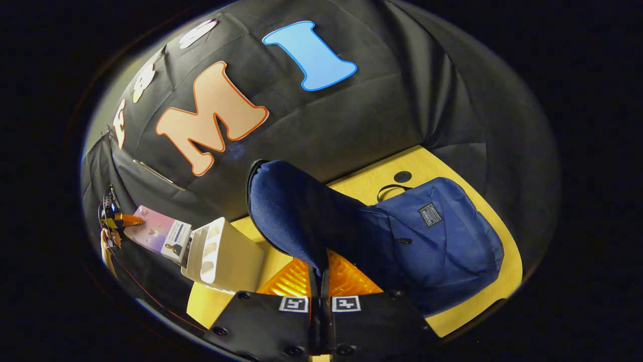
Query: Let me check the distance from the point at (304, 145) to the schoolbag at (402, 236).
Result: 14.5 inches.
Query: depth check: the schoolbag at (402, 236) beyond the point at (397, 184)? (Y/N)
Result: N.
Query: Pick the nearer of the point at (387, 243) and the point at (304, 145).
Result: The point at (387, 243).
Query: Tell me how far into the scene the point at (316, 101) sits, measured from the camera.
Result: 14.6 inches.
Query: Depth of the point at (298, 208) from the viewer?
Result: 5.0 inches.
Query: Need depth of the point at (236, 161) from the camera.
Result: 18.2 inches.
Query: Please tell me the depth of the point at (252, 256) as seen from the camera.
Result: 15.6 inches.
